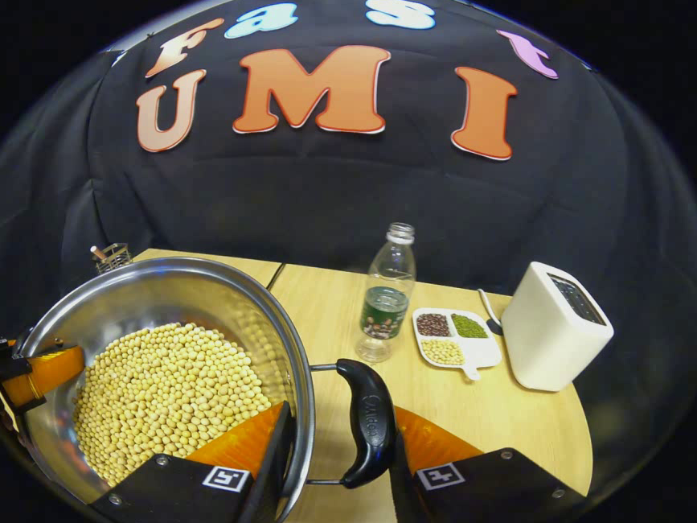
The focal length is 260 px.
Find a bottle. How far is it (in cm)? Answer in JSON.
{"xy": [394, 269], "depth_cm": 28.6}
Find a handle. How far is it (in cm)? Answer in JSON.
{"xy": [372, 414], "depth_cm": 10.1}
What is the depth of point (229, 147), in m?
0.493
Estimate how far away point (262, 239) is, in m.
0.664
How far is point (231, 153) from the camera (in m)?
0.504
